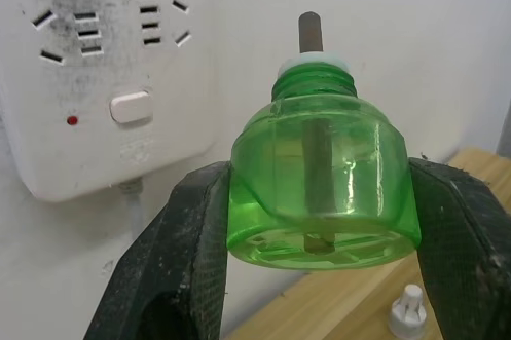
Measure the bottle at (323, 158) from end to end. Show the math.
Actual size: about 5.5 cm
Endpoints: (323, 53), (323, 269)
Apparent size = 269 - 53 = 216 px
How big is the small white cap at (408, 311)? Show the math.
Actual size: about 4.3 cm
Endpoints: (403, 339), (414, 284)
Apparent size = sqrt((414 - 403)^2 + (339 - 284)^2) = 56 px
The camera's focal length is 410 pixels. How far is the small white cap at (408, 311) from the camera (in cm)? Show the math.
Distance from the camera = focal length * actual size / apparent size = 410 * 4.3 / 56 = 31.5 cm
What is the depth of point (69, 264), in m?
0.21
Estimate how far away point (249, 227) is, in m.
0.08
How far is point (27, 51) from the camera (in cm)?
14.4
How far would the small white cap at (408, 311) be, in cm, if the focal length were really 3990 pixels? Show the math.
Distance from the camera = focal length * actual size / apparent size = 3990 * 4.3 / 56 = 306.4 cm
